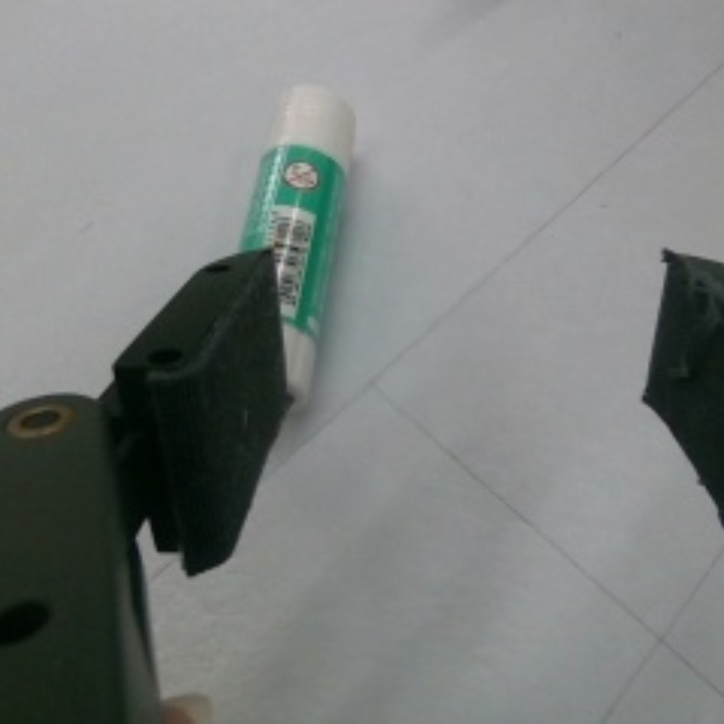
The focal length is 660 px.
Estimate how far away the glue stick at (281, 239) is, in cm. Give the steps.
Real size ≈ 2.5 cm
Edge pixels: (241, 232), (336, 249)
Size in the image = √((336 − 241)² + (249 − 232)²) = 97 px
Depth = focal length × real size ÷ size in the image = 660 × 2.5 ÷ 97 = 17.0 cm
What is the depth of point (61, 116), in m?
0.220
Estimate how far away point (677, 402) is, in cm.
10.4
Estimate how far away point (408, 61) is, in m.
0.236
